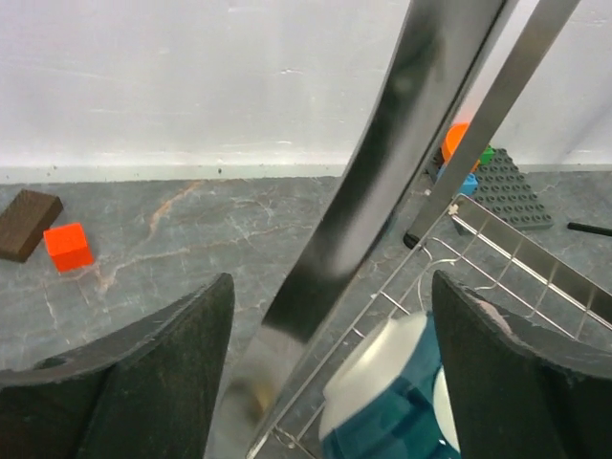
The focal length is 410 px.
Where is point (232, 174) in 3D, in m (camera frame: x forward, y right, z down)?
(0.432, -0.074, -0.057)

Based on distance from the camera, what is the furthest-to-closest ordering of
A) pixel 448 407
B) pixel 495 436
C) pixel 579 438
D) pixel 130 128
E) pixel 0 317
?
pixel 130 128, pixel 0 317, pixel 448 407, pixel 495 436, pixel 579 438

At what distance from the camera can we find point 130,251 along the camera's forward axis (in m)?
0.358

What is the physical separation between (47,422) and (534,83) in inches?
20.95

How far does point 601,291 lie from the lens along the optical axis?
39.7 centimetres

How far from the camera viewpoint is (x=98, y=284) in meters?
0.335

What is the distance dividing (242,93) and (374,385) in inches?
11.74

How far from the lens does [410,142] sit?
0.109m

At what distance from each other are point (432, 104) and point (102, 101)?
34.9cm

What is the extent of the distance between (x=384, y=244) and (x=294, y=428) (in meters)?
0.193

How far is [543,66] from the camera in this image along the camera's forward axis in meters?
0.436

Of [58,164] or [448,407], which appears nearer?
[448,407]

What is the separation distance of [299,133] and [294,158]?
0.029m

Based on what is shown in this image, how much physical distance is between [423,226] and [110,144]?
309 mm

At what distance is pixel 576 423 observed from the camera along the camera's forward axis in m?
0.058

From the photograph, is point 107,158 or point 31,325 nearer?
point 31,325

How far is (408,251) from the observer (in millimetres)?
409

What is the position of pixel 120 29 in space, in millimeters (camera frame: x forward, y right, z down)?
(326, -142, -154)

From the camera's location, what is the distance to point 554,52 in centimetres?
42.4

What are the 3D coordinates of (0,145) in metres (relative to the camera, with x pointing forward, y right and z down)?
(0.384, -0.269, -0.074)

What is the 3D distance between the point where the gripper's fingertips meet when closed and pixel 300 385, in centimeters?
18.9

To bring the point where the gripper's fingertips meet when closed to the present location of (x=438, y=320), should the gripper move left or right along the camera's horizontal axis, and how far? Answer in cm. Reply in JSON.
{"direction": "right", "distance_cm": 3.5}

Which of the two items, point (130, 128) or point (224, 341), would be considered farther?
point (130, 128)

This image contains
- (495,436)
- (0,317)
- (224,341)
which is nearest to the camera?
(495,436)

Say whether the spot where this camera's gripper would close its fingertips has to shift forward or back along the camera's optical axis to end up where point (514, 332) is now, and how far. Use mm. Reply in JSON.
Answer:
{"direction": "back", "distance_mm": 61}

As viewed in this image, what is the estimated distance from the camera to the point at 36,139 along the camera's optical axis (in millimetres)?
386

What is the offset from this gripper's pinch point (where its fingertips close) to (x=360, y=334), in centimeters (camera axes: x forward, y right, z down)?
(19.6, 3.7, 6.9)
